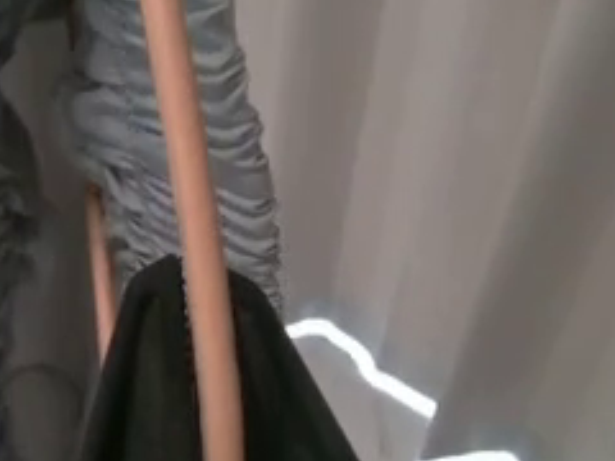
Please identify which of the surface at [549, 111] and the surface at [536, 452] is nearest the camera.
surface at [549, 111]
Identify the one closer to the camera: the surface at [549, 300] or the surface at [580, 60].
surface at [580, 60]
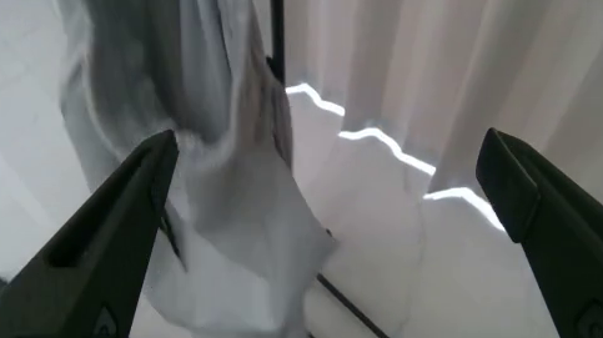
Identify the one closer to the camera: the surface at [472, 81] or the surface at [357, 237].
surface at [472, 81]
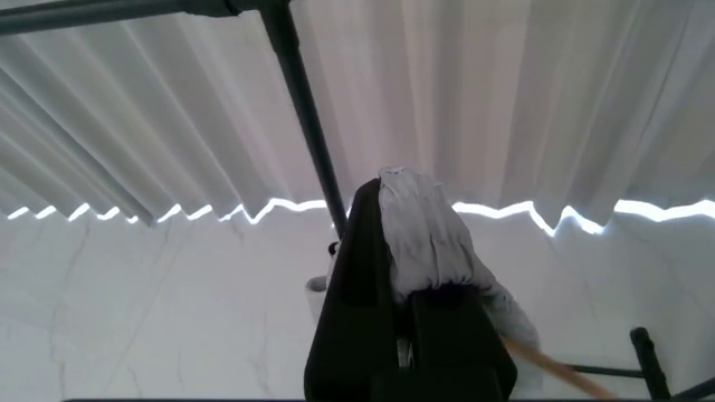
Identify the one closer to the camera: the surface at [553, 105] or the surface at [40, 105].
surface at [553, 105]
